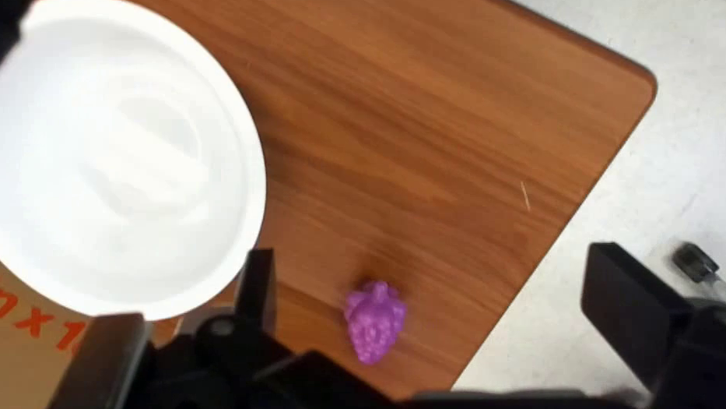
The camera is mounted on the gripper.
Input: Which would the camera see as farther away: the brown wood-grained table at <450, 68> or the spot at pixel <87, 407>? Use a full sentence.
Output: Ranking the brown wood-grained table at <450, 68> and the spot at pixel <87, 407> by depth, the farther comes out as the brown wood-grained table at <450, 68>.
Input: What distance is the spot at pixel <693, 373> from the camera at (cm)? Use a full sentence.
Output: The distance between the lens and the spot at pixel <693, 373> is 9.6 cm.
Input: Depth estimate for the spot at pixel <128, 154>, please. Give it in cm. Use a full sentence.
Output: In this image, the depth of the spot at pixel <128, 154> is roughly 40.7 cm.
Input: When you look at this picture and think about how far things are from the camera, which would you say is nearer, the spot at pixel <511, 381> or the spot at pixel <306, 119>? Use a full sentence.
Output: Of the spot at pixel <511, 381> and the spot at pixel <306, 119>, the one in front from the camera's view is the spot at pixel <306, 119>.
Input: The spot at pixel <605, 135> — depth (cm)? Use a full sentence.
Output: Along the camera's viewing axis, the spot at pixel <605, 135> is 37.5 cm out.
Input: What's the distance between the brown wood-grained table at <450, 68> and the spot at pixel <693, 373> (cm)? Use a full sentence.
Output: The distance from the brown wood-grained table at <450, 68> to the spot at pixel <693, 373> is 29.7 cm.
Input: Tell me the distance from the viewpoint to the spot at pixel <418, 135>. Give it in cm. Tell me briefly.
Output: The depth of the spot at pixel <418, 135> is 38.7 cm.
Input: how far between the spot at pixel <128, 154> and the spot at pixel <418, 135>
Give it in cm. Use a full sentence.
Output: Going straight from the spot at pixel <128, 154> to the spot at pixel <418, 135> covers 20.8 cm.
